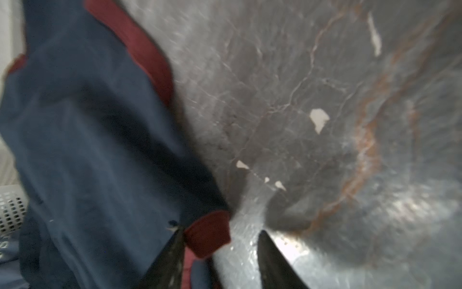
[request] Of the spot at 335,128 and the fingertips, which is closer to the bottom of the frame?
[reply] The fingertips are closer to the bottom edge than the spot at 335,128.
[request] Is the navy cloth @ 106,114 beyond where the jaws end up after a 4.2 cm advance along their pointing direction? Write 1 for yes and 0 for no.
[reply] 1
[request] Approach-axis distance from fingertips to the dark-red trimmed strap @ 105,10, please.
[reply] About 9.9 cm along the axis.
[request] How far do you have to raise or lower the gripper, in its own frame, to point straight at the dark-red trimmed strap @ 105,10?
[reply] Go 11.9 cm up.
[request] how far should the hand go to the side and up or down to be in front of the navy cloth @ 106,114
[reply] Translate 9.2 cm to the left and 4.8 cm up.
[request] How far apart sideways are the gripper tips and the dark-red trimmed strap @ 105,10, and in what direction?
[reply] Estimate: 9.0 cm to the left.
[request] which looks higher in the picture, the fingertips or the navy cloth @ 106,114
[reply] The navy cloth @ 106,114 is higher in the picture.
